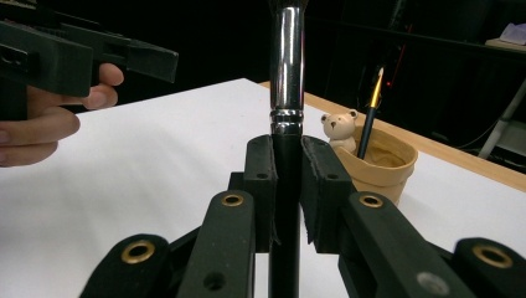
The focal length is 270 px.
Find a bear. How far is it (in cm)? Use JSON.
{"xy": [339, 122], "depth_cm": 23.2}
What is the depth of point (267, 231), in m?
0.071
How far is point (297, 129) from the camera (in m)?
0.088
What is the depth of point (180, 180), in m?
0.311
